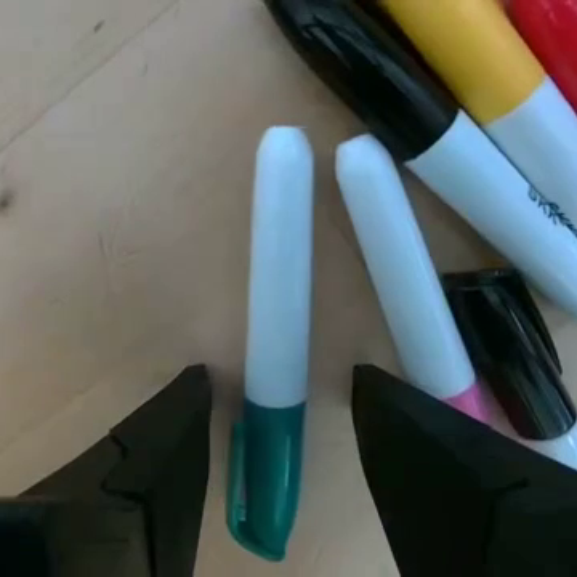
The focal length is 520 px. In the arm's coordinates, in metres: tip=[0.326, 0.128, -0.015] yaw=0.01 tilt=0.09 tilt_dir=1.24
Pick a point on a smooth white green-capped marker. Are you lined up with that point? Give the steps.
Smooth white green-capped marker: at (271, 321)
Spot straight below the gripper: (276, 384)
Offset right in the image ≈ -0.003 m
Offset up in the image ≈ 0.019 m
Image right, in the arm's axes = (cos(yaw), sin(yaw)) = (cos(0.01), sin(0.01)) = (1.000, 0.010)
Image up, in the arm's axes = (-sin(yaw), cos(yaw)) = (-0.010, 1.000)
Move = offset right × image right + offset up × image up = -0.003 × (1.000, 0.010) + 0.019 × (-0.010, 1.000) = (-0.003, 0.019) m
Goal = tip + move = (0.326, 0.128) + (-0.003, 0.019) = (0.323, 0.147) m
Distance to move = √((-0.003)² + 0.019²) = 0.019 m
Lined up (within 0.02 m)? 0.019 < 0.02, so yes
